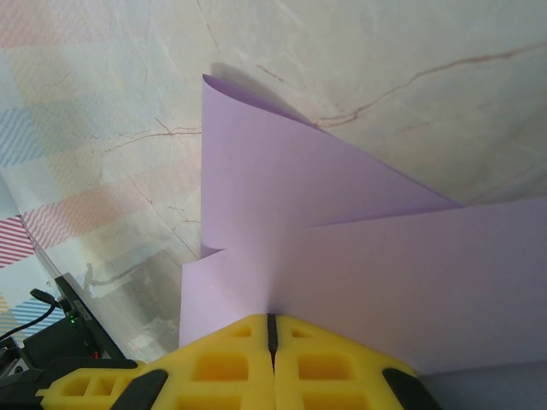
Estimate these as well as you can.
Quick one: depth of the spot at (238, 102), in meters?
roughly 0.069 meters

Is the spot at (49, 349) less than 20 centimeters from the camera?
no

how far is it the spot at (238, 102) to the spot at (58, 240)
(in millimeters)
roughly 350 millimeters

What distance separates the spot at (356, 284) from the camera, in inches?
roughly 2.6 inches

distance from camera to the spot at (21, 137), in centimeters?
roughly 26.5 centimeters

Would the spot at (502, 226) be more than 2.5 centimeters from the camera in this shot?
yes

